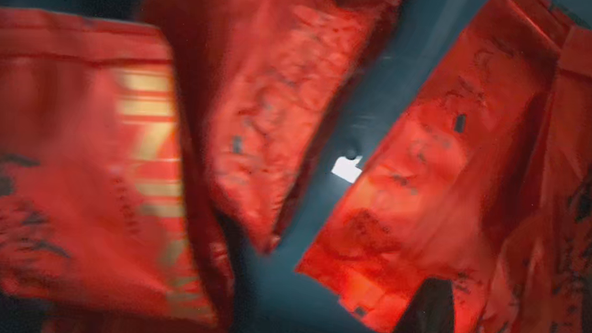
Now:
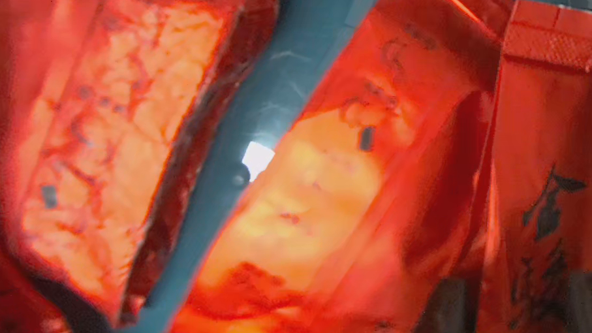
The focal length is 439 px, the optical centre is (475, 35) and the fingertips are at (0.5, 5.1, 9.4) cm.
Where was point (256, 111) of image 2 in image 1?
[368, 99]
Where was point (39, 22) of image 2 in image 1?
[247, 20]
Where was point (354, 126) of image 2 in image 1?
[451, 113]
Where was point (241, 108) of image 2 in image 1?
[357, 96]
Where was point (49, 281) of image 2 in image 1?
[223, 210]
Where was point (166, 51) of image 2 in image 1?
[325, 45]
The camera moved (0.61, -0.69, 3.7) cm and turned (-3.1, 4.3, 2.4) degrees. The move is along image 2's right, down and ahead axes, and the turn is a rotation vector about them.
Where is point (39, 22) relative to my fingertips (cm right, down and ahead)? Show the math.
Match in image 1: (247, 20)
Lens distortion: small
Without the rotation = (247, 20) rotated by (3.1, -4.3, -2.4) degrees = (202, 6)
Disparity in x = 202 - 39 = 163 px
Pixels from centre = 202 - 475 = -273 px
Depth = (focal length × move right - pixels from centre × move ahead) / disparity = (439 × 0.61 - (-273) × 3.7) / 163 = (267.79 - (-1010.1)) / 163 = 1277.89 / 163 = 7.8 cm
Right of the camera = (x - centre x) × depth / focal length = (39 - 475) × 7.8 / 439 = -7.7 cm
Down from the camera = (y - centre y) × depth / focal length = (22 - 35) × 7.8 / 439 = -0.2 cm
Offset = (right, down, depth) - fingertips = (-7.7, -0.2, 7.8) - (0.5, 5.1, 9.4) = (-8.2, -5.3, -1.6) cm
Is that point where the fingertips would close? no
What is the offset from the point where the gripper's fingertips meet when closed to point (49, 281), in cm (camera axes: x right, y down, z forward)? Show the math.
Match in image 1: (223, 210)
Lens distortion: small
Without the rotation = (223, 210) rotated by (3.1, -4.3, -2.4) degrees = (191, 202)
Disparity in x = 191 - 49 = 142 px
Pixels from centre = 191 - 475 = -284 px
Depth = (focal length × move right - pixels from centre × move ahead) / disparity = (439 × 0.61 - (-284) × 3.7) / 142 = (267.79 - (-1050.8)) / 142 = 1318.59 / 142 = 9.3 cm
Right of the camera ≈ -9.1 cm
Down from the camera ≈ 4.9 cm
Offset = (right, down, depth) - fingertips = (-9.1, 4.9, 9.3) - (0.5, 5.1, 9.4) = (-9.6, -0.2, -0.1) cm
Is that point where the fingertips would close? no
